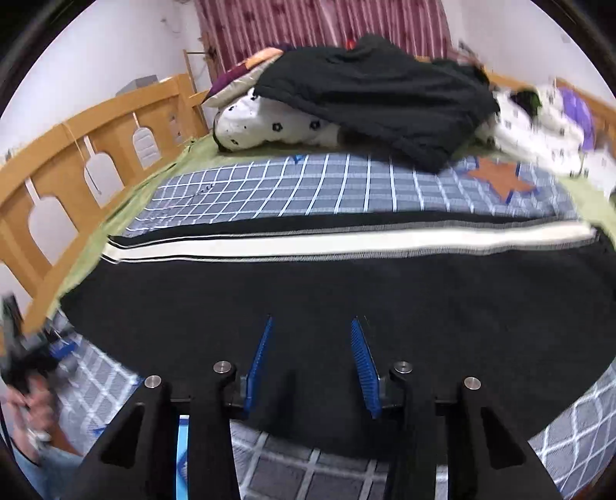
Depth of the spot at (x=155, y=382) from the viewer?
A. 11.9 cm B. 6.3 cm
B.

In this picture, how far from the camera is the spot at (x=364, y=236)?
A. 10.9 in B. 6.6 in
A.

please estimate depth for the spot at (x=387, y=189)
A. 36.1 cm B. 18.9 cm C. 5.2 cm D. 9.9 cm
A.

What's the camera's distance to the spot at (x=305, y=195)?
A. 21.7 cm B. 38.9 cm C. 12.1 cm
B.

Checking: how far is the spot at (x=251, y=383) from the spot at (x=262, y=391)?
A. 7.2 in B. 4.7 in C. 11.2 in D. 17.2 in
B.

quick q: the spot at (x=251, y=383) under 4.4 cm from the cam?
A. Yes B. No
B.

